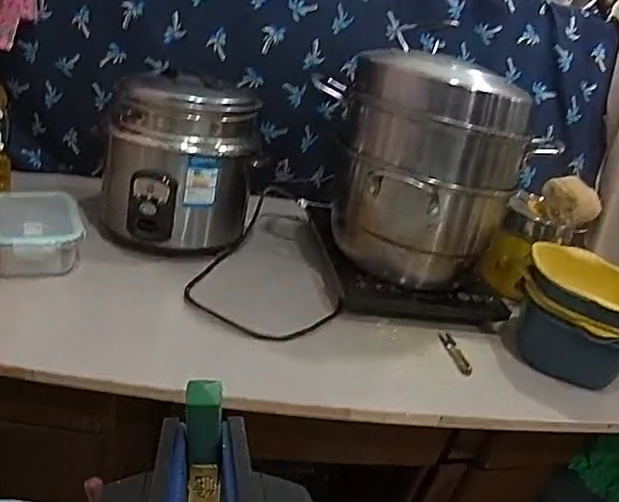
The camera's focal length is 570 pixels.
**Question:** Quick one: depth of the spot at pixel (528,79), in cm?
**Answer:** Somewhere near 107.9cm.

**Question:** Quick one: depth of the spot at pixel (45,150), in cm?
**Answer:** Somewhere near 110.6cm.

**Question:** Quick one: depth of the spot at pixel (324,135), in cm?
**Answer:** Somewhere near 114.7cm.

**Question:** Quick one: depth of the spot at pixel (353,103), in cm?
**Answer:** Somewhere near 82.2cm.

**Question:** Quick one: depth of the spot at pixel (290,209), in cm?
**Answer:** Somewhere near 119.3cm.

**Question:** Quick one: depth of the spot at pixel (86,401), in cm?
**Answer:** Somewhere near 73.5cm.

